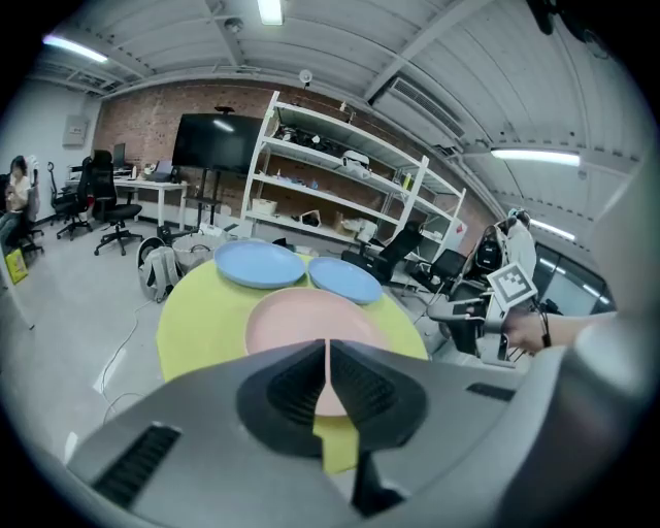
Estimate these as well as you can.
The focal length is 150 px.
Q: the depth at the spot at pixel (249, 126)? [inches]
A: About 51.7 in.
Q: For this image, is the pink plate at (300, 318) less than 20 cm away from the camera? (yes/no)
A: No.
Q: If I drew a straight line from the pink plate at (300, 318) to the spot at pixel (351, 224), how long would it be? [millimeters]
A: About 1708 mm.
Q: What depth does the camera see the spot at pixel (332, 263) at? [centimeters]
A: About 55.7 cm.
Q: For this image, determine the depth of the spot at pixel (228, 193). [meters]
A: About 1.969 m.
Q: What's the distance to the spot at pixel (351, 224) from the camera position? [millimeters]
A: About 1848 mm.
